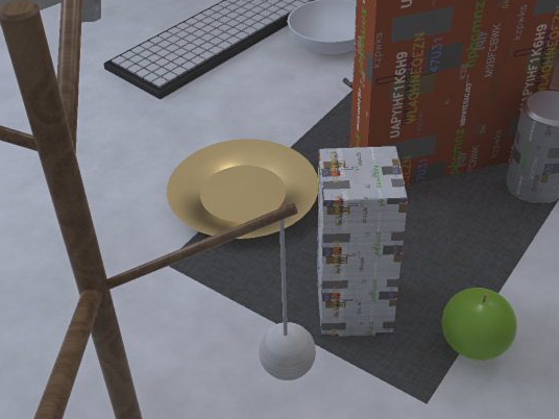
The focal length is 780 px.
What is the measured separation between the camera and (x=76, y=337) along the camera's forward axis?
0.428 meters

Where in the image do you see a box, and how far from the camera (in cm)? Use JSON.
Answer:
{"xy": [359, 239], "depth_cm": 70.3}

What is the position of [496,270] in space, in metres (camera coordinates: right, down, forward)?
(0.236, 0.066, 0.858)

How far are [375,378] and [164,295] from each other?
244 mm

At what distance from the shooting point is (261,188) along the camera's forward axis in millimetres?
963

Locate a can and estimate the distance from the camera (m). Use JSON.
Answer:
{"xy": [544, 146], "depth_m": 0.873}

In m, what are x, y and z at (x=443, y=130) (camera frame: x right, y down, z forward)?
(0.193, -0.093, 0.924)

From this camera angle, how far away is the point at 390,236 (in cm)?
70.1

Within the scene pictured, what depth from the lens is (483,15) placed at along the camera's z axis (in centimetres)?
83.2

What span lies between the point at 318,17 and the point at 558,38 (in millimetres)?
456

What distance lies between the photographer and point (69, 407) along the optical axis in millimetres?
741

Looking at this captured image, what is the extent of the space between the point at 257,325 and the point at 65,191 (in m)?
0.419

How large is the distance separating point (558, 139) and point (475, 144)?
11.3cm

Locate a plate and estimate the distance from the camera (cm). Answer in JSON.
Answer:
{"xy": [241, 186], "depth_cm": 96.7}

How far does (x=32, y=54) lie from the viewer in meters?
0.365

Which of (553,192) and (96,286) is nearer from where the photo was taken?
(96,286)

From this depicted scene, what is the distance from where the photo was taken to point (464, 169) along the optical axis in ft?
3.207

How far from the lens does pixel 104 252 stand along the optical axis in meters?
0.893

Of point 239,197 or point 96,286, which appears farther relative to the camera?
point 239,197
